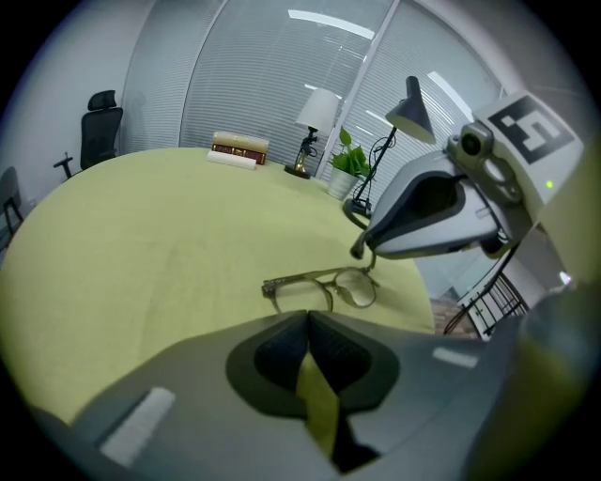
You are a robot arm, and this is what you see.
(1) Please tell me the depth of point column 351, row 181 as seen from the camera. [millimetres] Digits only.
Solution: 447
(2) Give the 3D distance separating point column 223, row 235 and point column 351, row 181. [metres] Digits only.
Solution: 0.434
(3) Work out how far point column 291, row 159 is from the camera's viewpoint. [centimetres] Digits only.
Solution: 78.6
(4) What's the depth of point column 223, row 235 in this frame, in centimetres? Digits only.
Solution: 15.9
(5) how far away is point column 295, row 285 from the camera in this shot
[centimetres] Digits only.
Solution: 14.0
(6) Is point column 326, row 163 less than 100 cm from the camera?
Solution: yes
